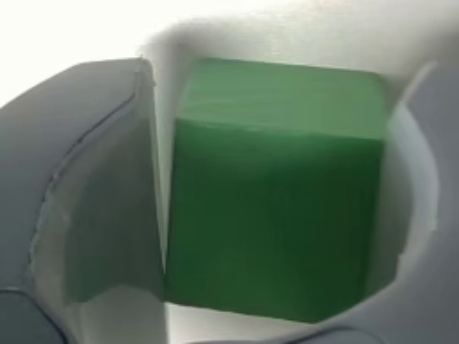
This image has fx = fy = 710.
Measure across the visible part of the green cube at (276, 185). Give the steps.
Physical size ≈ 5.1 cm
Edge pixels: (265, 315), (287, 65)
Apparent size = sqrt((287 - 265)^2 + (315 - 65)^2) = 251 px
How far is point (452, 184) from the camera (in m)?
0.078
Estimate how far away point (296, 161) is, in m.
0.118
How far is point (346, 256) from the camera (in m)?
0.120
